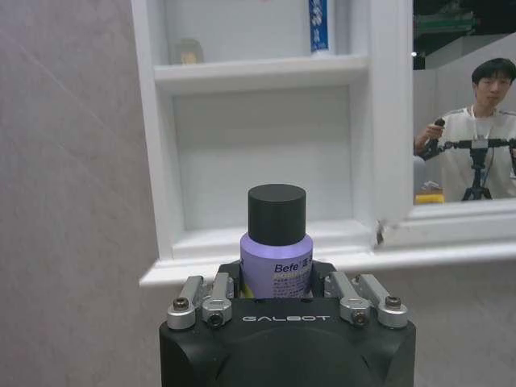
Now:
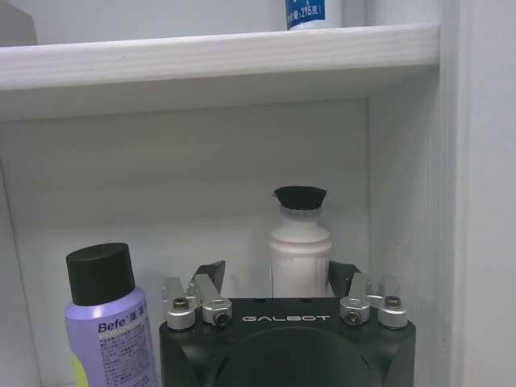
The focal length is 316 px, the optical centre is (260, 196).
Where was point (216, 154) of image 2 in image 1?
[277, 109]
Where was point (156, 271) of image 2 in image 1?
[246, 167]
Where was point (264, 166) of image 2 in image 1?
[299, 115]
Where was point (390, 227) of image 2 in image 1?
[357, 139]
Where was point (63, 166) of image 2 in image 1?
[204, 115]
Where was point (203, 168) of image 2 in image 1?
[270, 116]
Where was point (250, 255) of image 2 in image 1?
[291, 159]
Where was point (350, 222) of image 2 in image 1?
[340, 143]
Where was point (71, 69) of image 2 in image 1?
[239, 69]
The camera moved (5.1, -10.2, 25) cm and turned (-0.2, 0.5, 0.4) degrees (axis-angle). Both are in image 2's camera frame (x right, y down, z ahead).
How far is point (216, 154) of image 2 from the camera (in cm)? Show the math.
Same point in image 1: (277, 109)
Lens distortion: small
Corrected for the turn = (277, 109) rotated by (0.2, -0.5, -0.4) degrees = (274, 108)
Disparity in x = 274 − 216 = 58 px
Pixels from centre = 274 − 260 = 14 px
Depth = (focal length × move right − pixels from centre × move ahead) / disparity = (316 × 5.1 − 14 × 25) / 58 = (1611.6 − 350) / 58 = 1261.6 / 58 = 21.8 cm
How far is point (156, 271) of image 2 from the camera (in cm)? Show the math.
Same point in image 1: (246, 167)
Lens distortion: small
Corrected for the turn = (246, 167) rotated by (0.2, -0.5, -0.4) degrees = (243, 166)
Disparity in y = 166 − 271 = -105 px
Pixels from centre = 166 − 196 = -30 px
Depth = (focal length × move down − pixels from centre × move ahead) / disparity = (316 × (-10.2) − (-30) × 25) / (-105) = (-3223.2 − (-750)) / (-105) = -2473.2 / (-105) = 23.6 cm
